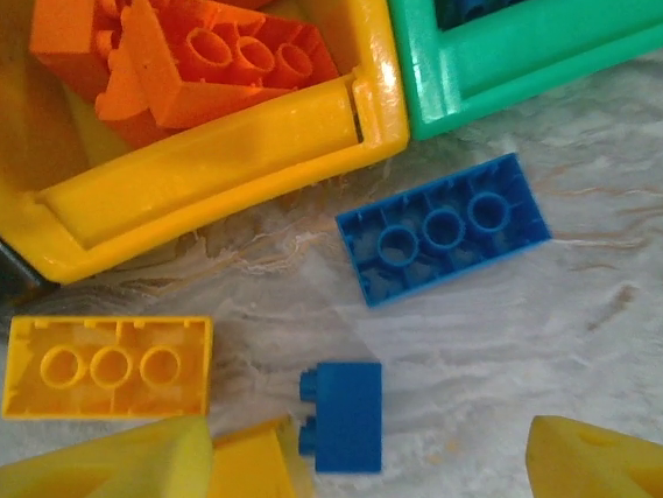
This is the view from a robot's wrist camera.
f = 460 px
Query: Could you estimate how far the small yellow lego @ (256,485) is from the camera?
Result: Looks like 129 millimetres.
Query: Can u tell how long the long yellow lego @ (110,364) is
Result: Roughly 65 millimetres.
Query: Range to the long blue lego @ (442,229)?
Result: 154 millimetres from the camera.
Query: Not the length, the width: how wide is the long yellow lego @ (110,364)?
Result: I'd say 31 millimetres.
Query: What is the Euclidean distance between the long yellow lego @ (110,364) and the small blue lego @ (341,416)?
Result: Best guess: 78 millimetres.
